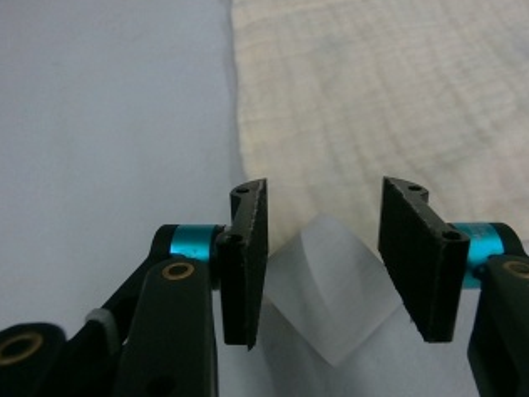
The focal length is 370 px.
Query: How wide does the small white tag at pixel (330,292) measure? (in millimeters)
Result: Approx. 38 millimeters
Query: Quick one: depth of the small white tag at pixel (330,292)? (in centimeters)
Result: Approx. 11.7 centimeters
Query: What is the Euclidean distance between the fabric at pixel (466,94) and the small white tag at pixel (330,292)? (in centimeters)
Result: Approx. 9.6 centimeters
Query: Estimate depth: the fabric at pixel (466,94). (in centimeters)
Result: Approx. 14.5 centimeters
